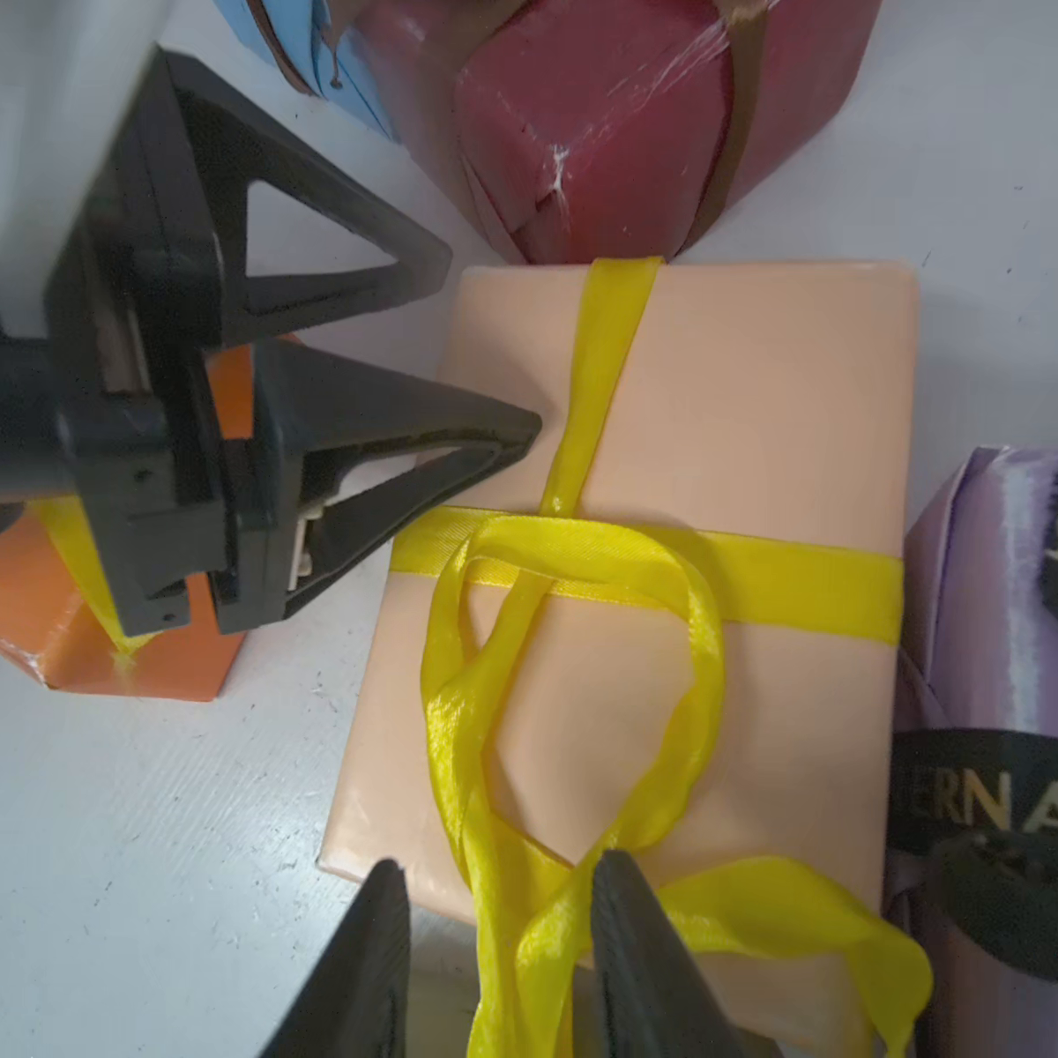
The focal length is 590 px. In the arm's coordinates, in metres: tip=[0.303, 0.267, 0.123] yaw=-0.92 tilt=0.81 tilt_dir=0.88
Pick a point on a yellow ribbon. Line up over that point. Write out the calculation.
Yellow ribbon: pixel (763, 905)
Going straight down, the gripper lands at: (514, 852)
Error right in the picture ≈ 0.049 m
Error up in the picture ≈ -0.007 m
Picture right, in the arm's axes = (cos(yaw), sin(yaw)) = (cos(-0.92), sin(-0.92)) = (0.606, -0.796)
Picture up, in the arm's axes = (-sin(yaw), cos(yaw)) = (0.796, 0.606)
Move = error right × picture right + error up × picture up = 0.049 × (0.606, -0.796) + (-0.007) × (0.796, 0.606) = (0.024, -0.043) m
Target = tip + move = (0.303, 0.267) + (0.024, -0.043) = (0.327, 0.224) m
Length of the move = √(0.024² + (-0.043)²) = 0.049 m
Lined up already (within 0.02 m)? 0.049 ≥ 0.02, so no
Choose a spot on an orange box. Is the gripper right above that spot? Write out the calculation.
Orange box: pixel (4, 592)
Going straight down, the gripper lands at: (514, 852)
Error right in the picture ≈ -0.154 m
Error up in the picture ≈ 0.062 m
Picture right, in the arm's axes = (cos(yaw), sin(yaw)) = (cos(-0.92), sin(-0.92)) = (0.606, -0.796)
Picture up, in the arm's axes = (-sin(yaw), cos(yaw)) = (0.796, 0.606)
Move = error right × picture right + error up × picture up = -0.154 × (0.606, -0.796) + 0.062 × (0.796, 0.606) = (-0.044, 0.160) m
Target = tip + move = (0.303, 0.267) + (-0.044, 0.160) = (0.259, 0.427) m
Length of the move = √((-0.044)² + 0.160²) = 0.166 m
Lined up (within 0.02 m)? 0.166 ≥ 0.02, so no
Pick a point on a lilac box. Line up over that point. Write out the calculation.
Lilac box: pixel (998, 670)
Going straight down, the gripper lands at: (514, 852)
Error right in the picture ≈ 0.098 m
Error up in the picture ≈ 0.035 m
Picture right, in the arm's axes = (cos(yaw), sin(yaw)) = (cos(-0.92), sin(-0.92)) = (0.606, -0.796)
Picture up, in the arm's axes = (-sin(yaw), cos(yaw)) = (0.796, 0.606)
Move = error right × picture right + error up × picture up = 0.098 × (0.606, -0.796) + 0.035 × (0.796, 0.606) = (0.087, -0.057) m
Target = tip + move = (0.303, 0.267) + (0.087, -0.057) = (0.390, 0.210) m
Length of the move = √(0.087² + (-0.057)²) = 0.104 m
Lined up already (within 0.02 m)? 0.104 ≥ 0.02, so no
